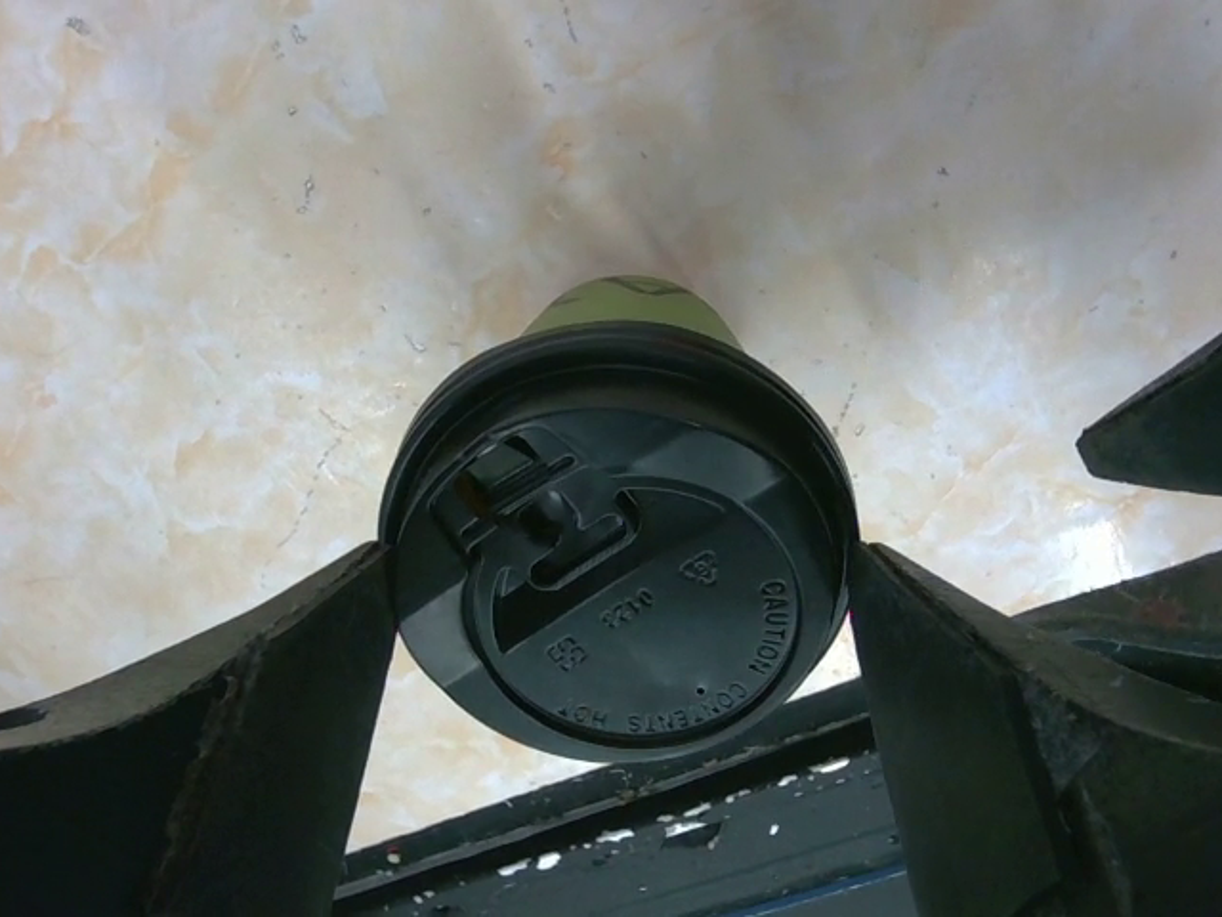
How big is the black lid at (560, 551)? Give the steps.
True size ≈ 8.1 cm
Endpoints: (394, 582), (853, 499)
Size in the image = √((853 - 394)² + (582 - 499)²) = 466 px
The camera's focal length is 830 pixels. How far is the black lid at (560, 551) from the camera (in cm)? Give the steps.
Depth = focal length · true size / size in the image = 830 · 8.1 / 466 = 14.4 cm
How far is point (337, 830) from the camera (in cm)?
11.8
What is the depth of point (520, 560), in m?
0.141
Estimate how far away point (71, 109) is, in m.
0.225
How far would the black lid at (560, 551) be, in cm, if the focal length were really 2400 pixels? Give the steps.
Depth = focal length · true size / size in the image = 2400 · 8.1 / 466 = 41.7 cm
